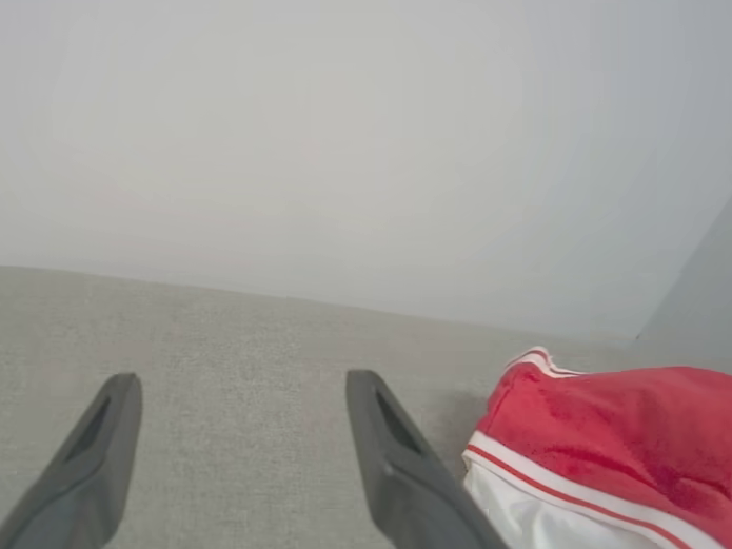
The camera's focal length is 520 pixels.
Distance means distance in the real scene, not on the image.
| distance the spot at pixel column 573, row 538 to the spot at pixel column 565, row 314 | 23 in. |
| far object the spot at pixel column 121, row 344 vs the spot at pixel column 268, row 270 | The spot at pixel column 268, row 270. |
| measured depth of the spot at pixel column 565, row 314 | 33 in. |
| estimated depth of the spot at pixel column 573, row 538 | 11 in. |
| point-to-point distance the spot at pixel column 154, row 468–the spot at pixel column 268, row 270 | 16 in. |
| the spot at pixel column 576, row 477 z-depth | 11 in. |
